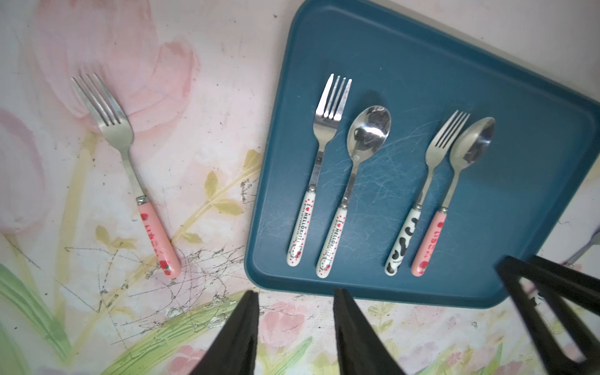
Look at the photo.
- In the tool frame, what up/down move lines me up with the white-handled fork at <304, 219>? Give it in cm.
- 3.7 cm down
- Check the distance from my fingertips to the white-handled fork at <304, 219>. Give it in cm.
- 11.8 cm
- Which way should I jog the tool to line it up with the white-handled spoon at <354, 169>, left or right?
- right
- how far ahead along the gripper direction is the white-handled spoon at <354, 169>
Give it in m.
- 0.130 m
